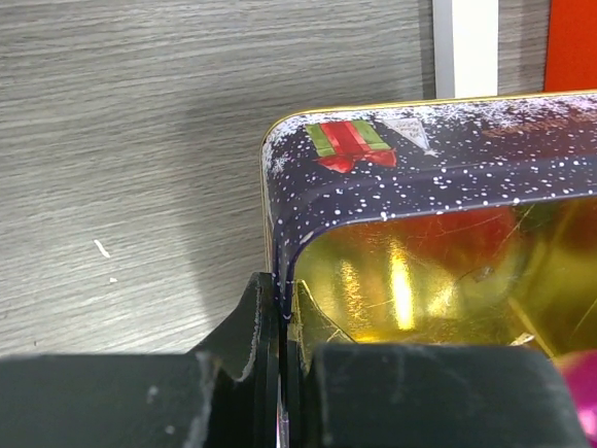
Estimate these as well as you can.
> What's the depth to the spot at pixel (x=345, y=160)?
Somewhere near 11.6 centimeters.
> What's the depth to the spot at pixel (x=444, y=70)?
Somewhere near 23.8 centimeters.
> What's the depth to the spot at pixel (x=426, y=170)?
Somewhere near 11.0 centimeters.
> What's the depth to the spot at pixel (x=340, y=81)?
Somewhere near 22.9 centimeters.
> What's the depth to the spot at pixel (x=242, y=218)?
Somewhere near 22.7 centimeters.
